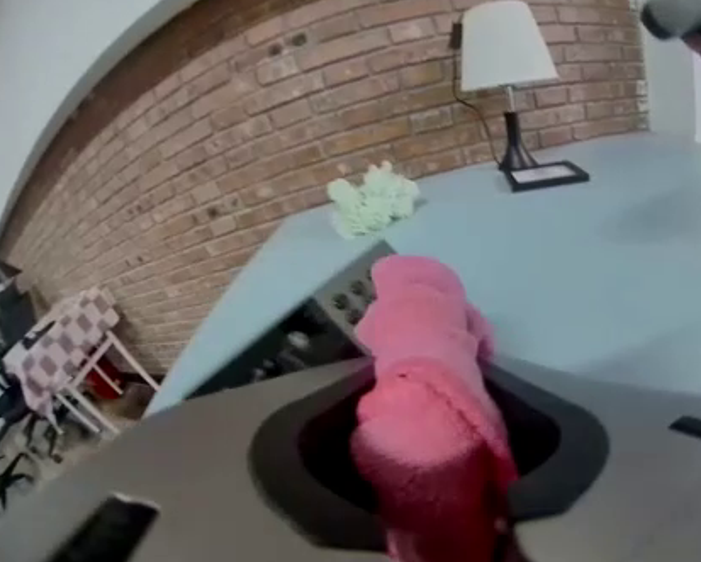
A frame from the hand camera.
Prompt: What distance separates the spot at (253, 248) from the camera? Roughly is fine.
Response: The camera is 85 centimeters from the spot at (253, 248).

Prompt: How much distance lies between the spot at (253, 248) and the spot at (364, 153), point to point? Roughly is fine.
Response: I get 48 centimeters.

Prompt: what is distance of the spot at (525, 63) to the camera
Roughly is fine.
Response: That's 28 centimeters.

Prompt: Say which is more distant from the camera: the spot at (241, 357) or the spot at (438, 330).
Response: The spot at (241, 357), by depth.

Prompt: Measure how far the spot at (352, 233) and the spot at (525, 63) are from each other. Roughly is fine.
Response: Estimated: 46 centimeters.

